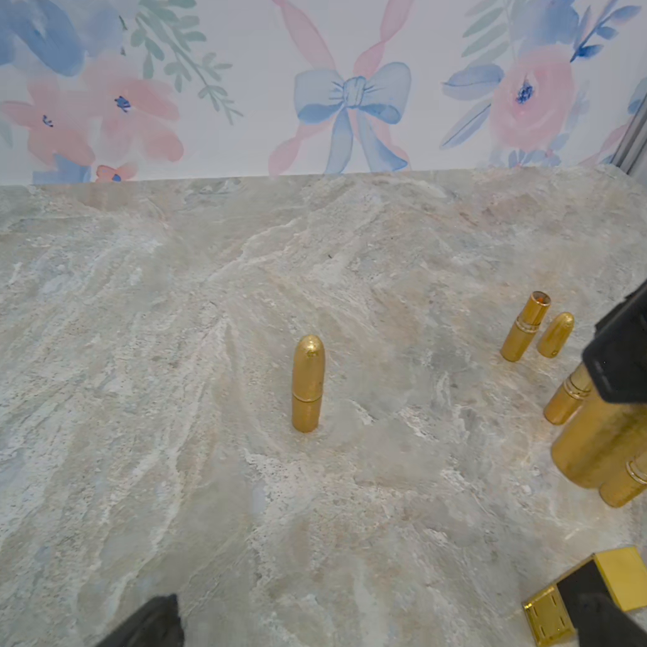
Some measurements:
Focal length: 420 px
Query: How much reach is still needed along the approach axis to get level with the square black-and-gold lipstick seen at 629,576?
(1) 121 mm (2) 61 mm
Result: (2) 61 mm
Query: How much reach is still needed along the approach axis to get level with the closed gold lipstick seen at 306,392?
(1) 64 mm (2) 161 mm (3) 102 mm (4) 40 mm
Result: (2) 161 mm
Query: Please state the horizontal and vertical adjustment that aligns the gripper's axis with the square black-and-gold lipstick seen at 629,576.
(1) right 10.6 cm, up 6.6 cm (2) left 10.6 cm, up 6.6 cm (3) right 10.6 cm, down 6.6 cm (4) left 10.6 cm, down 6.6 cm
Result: (3) right 10.6 cm, down 6.6 cm
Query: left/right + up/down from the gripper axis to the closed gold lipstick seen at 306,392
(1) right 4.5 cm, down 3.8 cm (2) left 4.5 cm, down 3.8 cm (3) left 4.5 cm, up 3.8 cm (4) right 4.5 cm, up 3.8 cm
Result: (2) left 4.5 cm, down 3.8 cm
